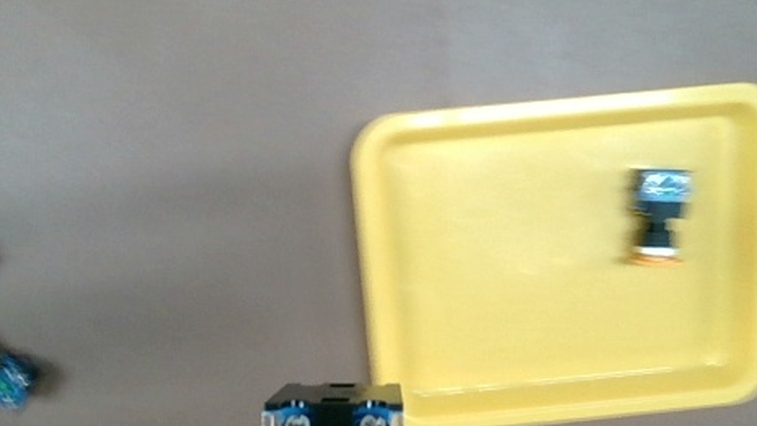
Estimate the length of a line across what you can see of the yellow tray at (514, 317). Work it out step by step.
Physical size ≈ 26.3 cm
Edge pixels: (565, 100), (593, 417)
Apparent size = √((593 − 565)² + (417 − 100)²) = 318 px
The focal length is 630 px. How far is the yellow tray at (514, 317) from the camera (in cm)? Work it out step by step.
Distance = focal length × physical size / apparent size = 630 × 26.3 / 318 = 52.1 cm
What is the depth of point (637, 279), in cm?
53.5
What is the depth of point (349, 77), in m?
0.50
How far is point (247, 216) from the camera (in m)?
0.52
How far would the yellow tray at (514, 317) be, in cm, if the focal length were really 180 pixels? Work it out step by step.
Distance = focal length × physical size / apparent size = 180 × 26.3 / 318 = 14.9 cm
